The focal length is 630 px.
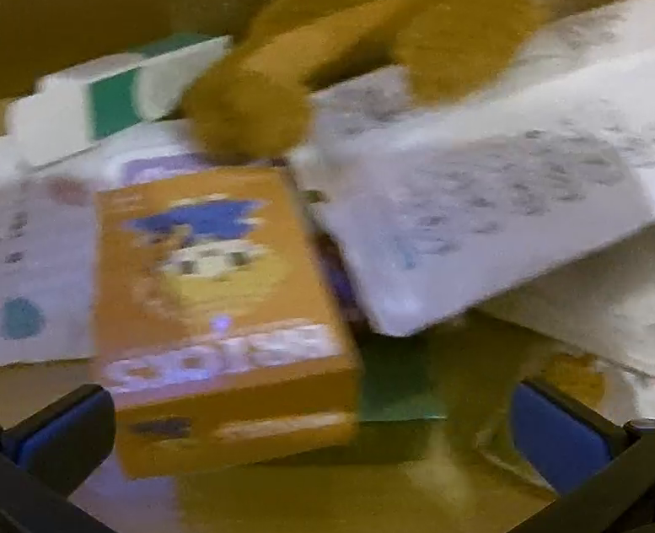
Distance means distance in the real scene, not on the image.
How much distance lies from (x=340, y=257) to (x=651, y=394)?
134 mm

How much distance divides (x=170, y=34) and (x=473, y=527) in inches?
12.02

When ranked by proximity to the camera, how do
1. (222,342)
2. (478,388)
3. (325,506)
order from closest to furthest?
(222,342), (325,506), (478,388)

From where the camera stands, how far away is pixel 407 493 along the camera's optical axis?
0.721 feet

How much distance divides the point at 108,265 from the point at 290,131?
86mm

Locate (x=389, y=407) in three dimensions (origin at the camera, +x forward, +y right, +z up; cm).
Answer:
(22.4, 2.3, -5.1)

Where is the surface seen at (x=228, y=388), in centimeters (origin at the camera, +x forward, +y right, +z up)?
(17.4, -2.8, -3.5)

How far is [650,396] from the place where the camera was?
8.65 inches

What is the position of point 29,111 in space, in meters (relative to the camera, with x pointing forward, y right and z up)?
(0.277, -0.146, 0.075)

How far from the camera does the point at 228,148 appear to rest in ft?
0.833

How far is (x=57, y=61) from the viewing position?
1.172 ft

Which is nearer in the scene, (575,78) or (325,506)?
(325,506)

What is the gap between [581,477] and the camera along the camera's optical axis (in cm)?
10.4

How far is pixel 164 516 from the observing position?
0.213 meters

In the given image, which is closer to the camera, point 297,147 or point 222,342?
point 222,342

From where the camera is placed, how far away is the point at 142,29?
0.343 meters

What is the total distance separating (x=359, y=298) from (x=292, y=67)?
5.10 inches

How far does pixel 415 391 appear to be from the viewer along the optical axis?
22.8 cm

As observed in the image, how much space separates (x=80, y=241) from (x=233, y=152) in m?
0.079

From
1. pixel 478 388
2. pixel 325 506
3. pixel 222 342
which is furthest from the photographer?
pixel 478 388

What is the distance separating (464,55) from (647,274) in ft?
0.379

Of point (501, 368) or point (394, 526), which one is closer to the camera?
point (394, 526)

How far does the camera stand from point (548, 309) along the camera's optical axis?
25.0 centimetres
